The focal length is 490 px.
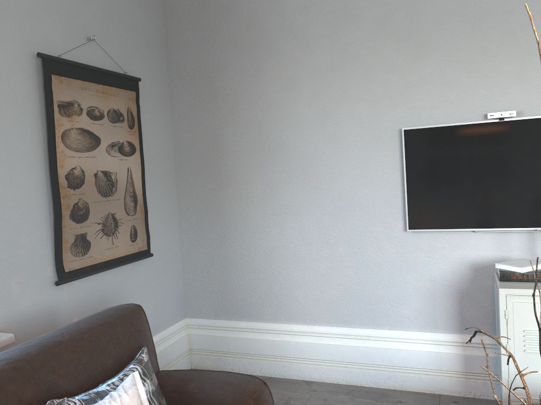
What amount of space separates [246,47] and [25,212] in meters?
1.72

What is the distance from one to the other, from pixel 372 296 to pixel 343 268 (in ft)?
0.81

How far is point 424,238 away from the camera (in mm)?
2879

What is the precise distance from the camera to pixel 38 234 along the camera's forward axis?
2352mm

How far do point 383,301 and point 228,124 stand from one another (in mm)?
1531

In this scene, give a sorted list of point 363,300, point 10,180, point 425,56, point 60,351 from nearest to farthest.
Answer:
point 60,351
point 10,180
point 425,56
point 363,300

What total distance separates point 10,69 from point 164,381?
1560 millimetres

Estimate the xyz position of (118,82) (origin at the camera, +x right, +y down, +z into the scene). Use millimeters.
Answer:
(-895, -705, 2861)

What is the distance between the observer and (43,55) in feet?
7.70

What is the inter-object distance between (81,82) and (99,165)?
0.45 metres

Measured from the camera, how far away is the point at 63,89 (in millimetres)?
2462

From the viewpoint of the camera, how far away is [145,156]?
3.15 metres

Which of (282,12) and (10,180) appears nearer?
(10,180)

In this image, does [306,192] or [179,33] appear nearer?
[306,192]

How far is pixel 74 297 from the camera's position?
2550 millimetres

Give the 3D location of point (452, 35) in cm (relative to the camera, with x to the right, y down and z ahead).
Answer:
(102, -94, 273)

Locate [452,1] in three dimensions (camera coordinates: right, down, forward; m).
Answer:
(1.02, -1.13, 2.72)

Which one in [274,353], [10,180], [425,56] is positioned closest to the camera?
[10,180]

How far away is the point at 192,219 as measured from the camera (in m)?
3.45

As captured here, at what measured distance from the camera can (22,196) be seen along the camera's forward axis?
2275 mm

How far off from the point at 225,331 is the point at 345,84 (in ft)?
6.04

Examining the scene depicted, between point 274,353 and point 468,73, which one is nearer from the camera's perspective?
point 468,73

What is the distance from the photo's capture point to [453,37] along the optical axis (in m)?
2.73
